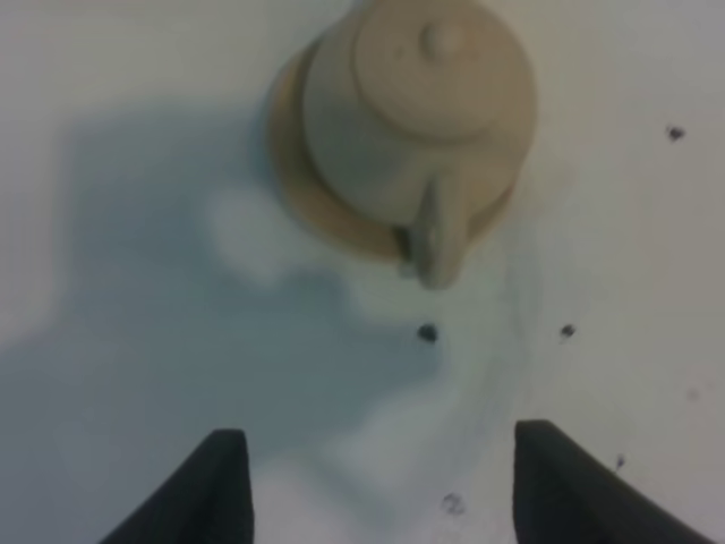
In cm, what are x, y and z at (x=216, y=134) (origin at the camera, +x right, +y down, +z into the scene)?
(-5.1, -4.7, 24.5)

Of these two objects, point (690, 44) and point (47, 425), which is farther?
point (690, 44)

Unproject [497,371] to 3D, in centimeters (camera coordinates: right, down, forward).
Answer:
(4.6, 3.5, 23.2)

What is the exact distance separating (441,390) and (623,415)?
0.062 m

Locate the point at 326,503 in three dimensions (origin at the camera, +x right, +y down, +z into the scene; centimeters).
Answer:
(-1.0, 7.2, 21.1)

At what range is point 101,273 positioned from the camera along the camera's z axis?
0.223 m

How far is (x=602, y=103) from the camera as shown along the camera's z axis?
0.273 metres

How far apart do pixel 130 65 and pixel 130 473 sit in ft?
0.464

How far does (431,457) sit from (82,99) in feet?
0.558

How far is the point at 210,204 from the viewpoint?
9.29 inches

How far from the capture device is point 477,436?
8.79 inches

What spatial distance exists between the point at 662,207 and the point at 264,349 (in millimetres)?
157

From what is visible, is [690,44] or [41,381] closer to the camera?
[41,381]

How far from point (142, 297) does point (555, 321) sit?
13.9 cm

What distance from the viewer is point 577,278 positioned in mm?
246

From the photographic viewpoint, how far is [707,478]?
0.228 metres

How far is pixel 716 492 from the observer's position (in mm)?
227

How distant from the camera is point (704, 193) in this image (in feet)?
0.874

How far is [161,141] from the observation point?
241 millimetres

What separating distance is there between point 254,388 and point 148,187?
77mm
